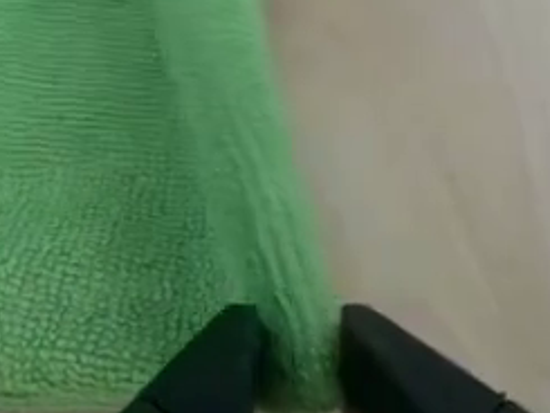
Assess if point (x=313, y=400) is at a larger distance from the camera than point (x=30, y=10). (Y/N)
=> N
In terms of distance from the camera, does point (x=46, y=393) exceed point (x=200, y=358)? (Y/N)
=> Y
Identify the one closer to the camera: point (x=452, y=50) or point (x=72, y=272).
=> point (x=72, y=272)
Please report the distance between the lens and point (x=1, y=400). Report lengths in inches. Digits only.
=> 4.9
